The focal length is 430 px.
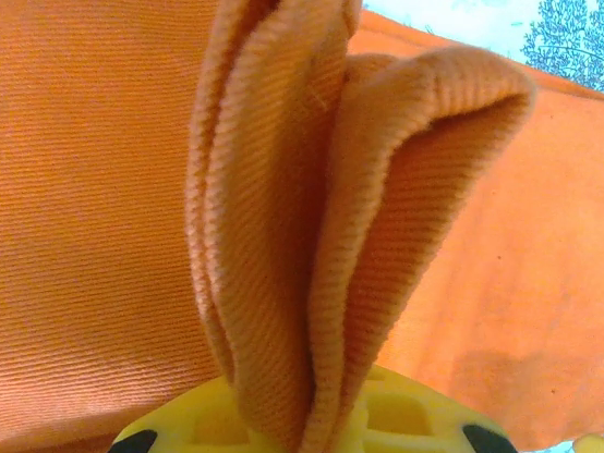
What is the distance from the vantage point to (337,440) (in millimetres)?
60

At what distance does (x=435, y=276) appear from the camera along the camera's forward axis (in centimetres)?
27.0

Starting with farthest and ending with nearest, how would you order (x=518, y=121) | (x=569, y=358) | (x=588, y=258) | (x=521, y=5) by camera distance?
1. (x=569, y=358)
2. (x=588, y=258)
3. (x=521, y=5)
4. (x=518, y=121)

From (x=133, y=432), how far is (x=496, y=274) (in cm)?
28.7

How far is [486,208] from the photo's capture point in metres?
0.270

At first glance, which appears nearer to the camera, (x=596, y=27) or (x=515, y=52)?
(x=515, y=52)

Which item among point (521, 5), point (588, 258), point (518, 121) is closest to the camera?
point (518, 121)

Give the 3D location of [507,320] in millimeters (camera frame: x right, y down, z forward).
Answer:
(158, 73, 325)

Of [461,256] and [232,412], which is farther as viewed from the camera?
[461,256]

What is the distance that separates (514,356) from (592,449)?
0.092 metres

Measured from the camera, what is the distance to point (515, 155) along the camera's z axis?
263mm

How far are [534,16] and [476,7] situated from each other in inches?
1.77

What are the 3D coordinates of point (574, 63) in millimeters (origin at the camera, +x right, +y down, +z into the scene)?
(171, -103, 264)

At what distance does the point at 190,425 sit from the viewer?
6.7cm

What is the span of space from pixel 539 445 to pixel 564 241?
0.743 feet

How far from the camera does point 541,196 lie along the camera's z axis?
0.290 meters

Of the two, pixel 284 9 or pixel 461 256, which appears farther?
pixel 461 256

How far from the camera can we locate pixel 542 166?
0.913ft

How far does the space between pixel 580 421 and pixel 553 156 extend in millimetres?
318

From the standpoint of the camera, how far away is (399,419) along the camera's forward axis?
2.86 inches

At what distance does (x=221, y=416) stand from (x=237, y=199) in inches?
1.61

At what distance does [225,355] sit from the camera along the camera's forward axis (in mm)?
61

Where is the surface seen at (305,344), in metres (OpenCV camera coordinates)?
(0.001, 0.017, 0.062)
